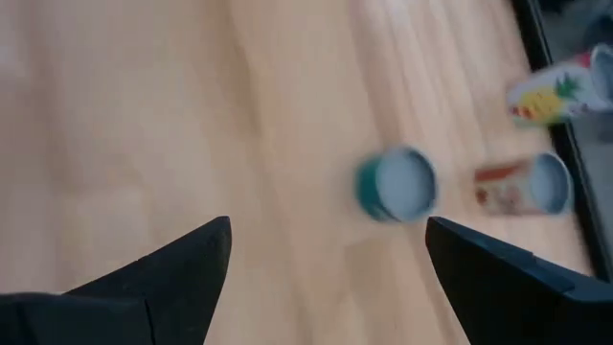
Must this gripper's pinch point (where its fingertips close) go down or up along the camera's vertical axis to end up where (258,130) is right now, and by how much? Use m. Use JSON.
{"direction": "up", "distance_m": 0.053}

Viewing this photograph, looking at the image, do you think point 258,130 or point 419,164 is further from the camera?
point 419,164

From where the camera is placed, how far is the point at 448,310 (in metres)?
0.296

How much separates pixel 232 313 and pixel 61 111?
171 millimetres

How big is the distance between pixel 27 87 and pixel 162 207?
0.347 ft

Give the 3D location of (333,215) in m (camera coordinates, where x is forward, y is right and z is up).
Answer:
(0.258, 0.024, -0.033)

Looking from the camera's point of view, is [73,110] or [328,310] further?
[328,310]

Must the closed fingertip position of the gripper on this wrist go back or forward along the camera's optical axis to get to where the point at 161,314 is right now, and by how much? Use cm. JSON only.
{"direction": "back", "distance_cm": 4.6}

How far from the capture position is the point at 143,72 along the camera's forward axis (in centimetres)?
21.3

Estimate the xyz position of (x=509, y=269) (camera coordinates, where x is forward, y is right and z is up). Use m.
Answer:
(0.070, 0.047, -0.022)

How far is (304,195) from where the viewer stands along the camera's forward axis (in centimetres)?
24.9

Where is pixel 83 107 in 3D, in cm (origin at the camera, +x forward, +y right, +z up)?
(19.6, -14.0, 4.3)

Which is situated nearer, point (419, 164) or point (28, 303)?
point (28, 303)

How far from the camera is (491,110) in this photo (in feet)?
1.184

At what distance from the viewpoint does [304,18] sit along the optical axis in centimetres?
27.2

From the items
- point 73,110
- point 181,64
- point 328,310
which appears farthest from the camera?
point 328,310

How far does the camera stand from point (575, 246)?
394 mm

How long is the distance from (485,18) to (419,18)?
112mm

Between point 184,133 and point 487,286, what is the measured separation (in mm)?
201

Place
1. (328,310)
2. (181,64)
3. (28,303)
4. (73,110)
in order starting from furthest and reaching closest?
1. (328,310)
2. (181,64)
3. (73,110)
4. (28,303)

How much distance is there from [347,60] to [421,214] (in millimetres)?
151

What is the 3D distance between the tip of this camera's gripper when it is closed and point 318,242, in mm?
144

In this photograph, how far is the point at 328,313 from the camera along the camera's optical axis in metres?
0.244

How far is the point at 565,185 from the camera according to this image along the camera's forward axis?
0.986ft

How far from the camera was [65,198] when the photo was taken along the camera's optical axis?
18.6cm

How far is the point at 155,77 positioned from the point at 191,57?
30mm

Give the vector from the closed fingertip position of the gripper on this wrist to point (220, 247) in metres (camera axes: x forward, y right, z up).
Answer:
(-0.016, -0.036, -0.003)
